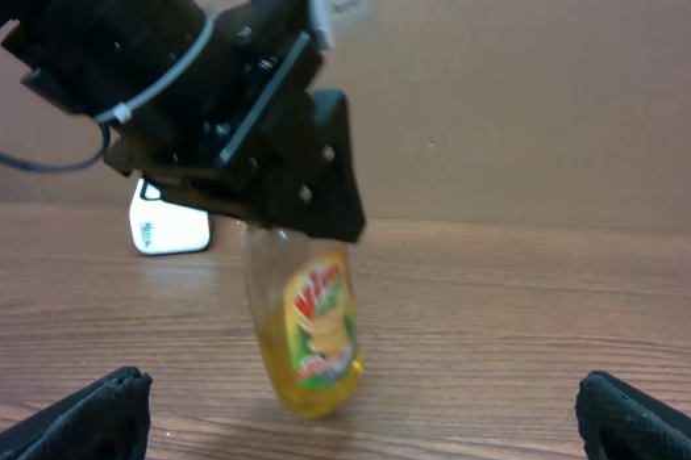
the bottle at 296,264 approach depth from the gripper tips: 11.0 cm
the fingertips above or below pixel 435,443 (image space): above
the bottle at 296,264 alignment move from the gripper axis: left by 3.8 cm / down by 2.8 cm
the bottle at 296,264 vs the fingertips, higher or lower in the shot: higher
